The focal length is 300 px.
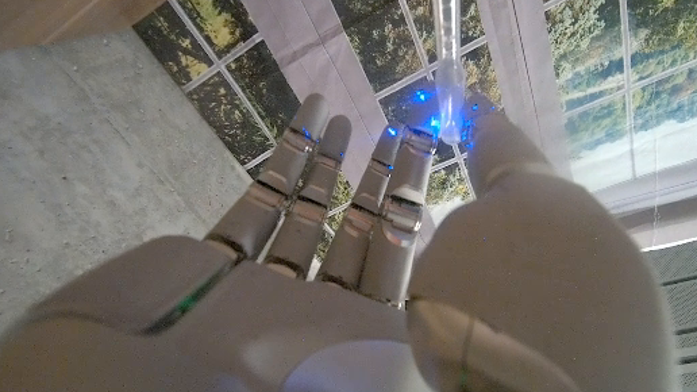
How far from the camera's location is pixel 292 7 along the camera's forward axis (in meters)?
0.583

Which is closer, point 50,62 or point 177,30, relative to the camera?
point 50,62

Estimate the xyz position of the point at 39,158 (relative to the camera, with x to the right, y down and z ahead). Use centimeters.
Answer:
(-41.9, -4.6, 45.7)

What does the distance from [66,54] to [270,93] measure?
31.6 centimetres

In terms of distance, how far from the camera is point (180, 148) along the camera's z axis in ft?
2.188

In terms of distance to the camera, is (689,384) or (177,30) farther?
(689,384)

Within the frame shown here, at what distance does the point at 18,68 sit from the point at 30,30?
77mm

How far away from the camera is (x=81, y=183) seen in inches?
19.31

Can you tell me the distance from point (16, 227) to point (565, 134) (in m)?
0.899

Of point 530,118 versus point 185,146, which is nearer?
point 530,118

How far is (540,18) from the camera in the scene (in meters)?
0.514

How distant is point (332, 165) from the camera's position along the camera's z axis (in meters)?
0.141

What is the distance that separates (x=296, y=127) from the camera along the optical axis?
0.445ft

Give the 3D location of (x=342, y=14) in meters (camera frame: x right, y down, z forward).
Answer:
(-0.008, -0.308, 0.572)

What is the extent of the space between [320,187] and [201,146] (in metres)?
0.674

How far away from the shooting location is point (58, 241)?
444 mm

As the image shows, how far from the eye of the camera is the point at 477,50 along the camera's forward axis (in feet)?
1.834
